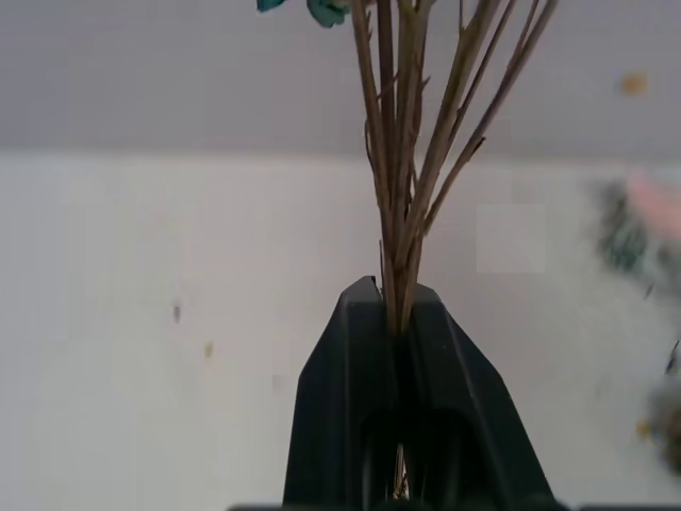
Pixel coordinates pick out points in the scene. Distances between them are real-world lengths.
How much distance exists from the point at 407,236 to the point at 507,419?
1.34 inches

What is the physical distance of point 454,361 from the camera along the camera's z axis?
0.222ft

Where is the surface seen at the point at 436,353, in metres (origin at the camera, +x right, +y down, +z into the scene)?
(0.016, 0.016, 0.068)

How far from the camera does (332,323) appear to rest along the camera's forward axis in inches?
2.96

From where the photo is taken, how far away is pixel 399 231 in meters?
0.08

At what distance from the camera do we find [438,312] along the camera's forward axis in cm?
7.5

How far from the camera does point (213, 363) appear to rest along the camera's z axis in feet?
0.73

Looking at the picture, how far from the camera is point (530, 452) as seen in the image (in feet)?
0.20

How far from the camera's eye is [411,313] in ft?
0.25

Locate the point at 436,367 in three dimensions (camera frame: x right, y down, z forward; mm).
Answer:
(15, 17, 66)

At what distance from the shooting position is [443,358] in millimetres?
68

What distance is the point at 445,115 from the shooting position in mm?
73

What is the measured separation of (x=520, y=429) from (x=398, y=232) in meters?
0.04

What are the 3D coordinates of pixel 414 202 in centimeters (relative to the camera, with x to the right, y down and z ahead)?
(1.3, -1.0, 7.6)
